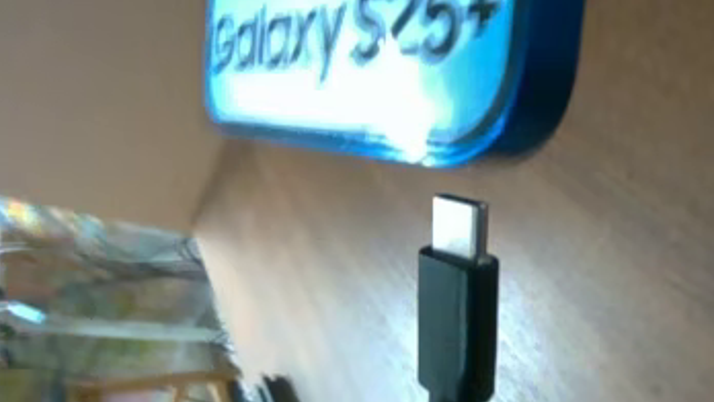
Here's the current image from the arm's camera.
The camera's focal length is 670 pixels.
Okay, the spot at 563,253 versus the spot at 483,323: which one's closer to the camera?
the spot at 483,323
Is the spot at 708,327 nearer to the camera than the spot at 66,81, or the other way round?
the spot at 708,327
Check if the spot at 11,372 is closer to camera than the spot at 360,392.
nope
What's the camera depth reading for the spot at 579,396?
approx. 357 mm
